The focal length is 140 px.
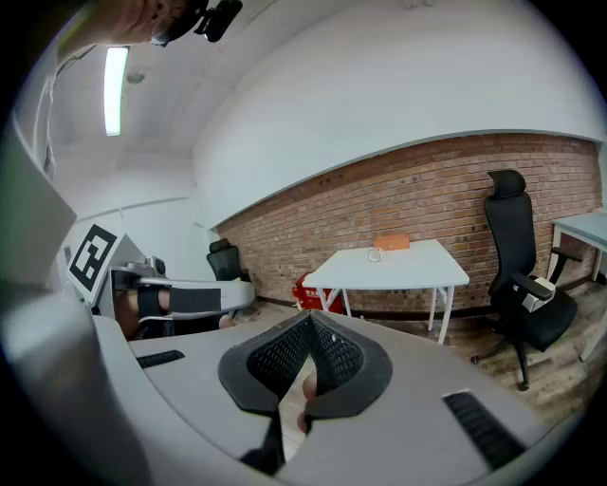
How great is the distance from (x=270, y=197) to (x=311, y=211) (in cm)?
52.8

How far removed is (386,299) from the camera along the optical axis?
43.84 inches

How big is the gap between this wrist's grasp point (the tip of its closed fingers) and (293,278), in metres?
1.571

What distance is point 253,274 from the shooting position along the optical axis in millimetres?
2069

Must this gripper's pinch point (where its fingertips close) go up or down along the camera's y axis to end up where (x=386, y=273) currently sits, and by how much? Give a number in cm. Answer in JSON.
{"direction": "down", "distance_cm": 10.5}

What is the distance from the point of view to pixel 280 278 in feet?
5.748

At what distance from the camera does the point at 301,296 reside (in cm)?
138.2

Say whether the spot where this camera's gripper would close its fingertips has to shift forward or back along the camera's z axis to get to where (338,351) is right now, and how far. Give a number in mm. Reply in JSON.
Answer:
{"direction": "back", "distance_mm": 36}

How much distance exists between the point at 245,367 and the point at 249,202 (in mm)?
1657

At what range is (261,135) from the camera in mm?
1195

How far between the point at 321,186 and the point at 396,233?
708mm

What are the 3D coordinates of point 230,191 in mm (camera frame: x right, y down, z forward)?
(-989, -630, 1654)

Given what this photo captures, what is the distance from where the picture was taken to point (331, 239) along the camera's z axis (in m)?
1.251

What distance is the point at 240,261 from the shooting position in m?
2.184

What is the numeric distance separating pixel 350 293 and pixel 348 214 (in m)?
0.733

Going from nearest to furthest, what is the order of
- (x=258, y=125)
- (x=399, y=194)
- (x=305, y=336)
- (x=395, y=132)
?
(x=305, y=336), (x=395, y=132), (x=399, y=194), (x=258, y=125)

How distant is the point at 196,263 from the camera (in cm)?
212.6

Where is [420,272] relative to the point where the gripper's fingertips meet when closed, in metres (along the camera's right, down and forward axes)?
(0.495, 0.088, 0.418)

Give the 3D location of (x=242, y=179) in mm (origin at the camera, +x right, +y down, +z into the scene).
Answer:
(-755, -694, 1488)

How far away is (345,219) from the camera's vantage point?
1.142 m

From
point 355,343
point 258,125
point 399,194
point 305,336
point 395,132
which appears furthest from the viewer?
point 258,125

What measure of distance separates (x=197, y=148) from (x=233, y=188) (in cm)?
157.8

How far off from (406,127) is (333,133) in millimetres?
487

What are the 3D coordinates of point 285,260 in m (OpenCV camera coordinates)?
(-0.267, 0.230, 1.621)

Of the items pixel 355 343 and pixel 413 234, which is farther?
pixel 413 234

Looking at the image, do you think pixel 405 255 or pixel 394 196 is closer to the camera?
pixel 405 255
